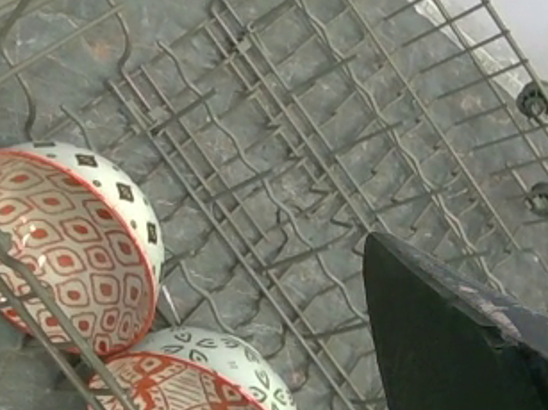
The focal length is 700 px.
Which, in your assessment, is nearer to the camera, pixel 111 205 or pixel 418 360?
pixel 418 360

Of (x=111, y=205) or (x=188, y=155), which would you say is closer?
(x=111, y=205)

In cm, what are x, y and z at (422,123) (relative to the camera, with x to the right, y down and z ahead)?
(13.1, -7.4, 64.8)

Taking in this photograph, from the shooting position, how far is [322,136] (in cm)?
55.8

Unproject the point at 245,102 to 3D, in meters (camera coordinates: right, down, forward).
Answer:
(-0.022, -0.076, 0.516)

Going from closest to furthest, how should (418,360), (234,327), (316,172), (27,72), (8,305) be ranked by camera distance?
1. (418,360)
2. (8,305)
3. (27,72)
4. (234,327)
5. (316,172)

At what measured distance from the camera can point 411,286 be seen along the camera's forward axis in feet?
0.384

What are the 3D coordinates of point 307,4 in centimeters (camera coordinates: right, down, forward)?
(2.8, -16.9, 58.8)

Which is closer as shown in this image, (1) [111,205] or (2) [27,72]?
(1) [111,205]

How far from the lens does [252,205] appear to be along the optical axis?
0.499 meters

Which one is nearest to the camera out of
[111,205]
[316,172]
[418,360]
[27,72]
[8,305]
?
[418,360]

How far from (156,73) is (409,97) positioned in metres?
0.267

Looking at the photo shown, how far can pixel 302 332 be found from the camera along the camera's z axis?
50.1 centimetres

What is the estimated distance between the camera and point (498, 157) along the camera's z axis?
0.713 meters

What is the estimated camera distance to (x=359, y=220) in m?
0.561

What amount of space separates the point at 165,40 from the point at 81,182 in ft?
0.701

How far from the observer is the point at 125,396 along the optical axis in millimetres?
312

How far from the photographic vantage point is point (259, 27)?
0.545m

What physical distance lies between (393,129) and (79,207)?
35.2 cm

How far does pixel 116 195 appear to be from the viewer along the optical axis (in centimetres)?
30.1

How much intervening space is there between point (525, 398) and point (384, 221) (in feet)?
1.625

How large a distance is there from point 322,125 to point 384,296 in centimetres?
43.7

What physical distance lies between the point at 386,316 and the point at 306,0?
1.619ft
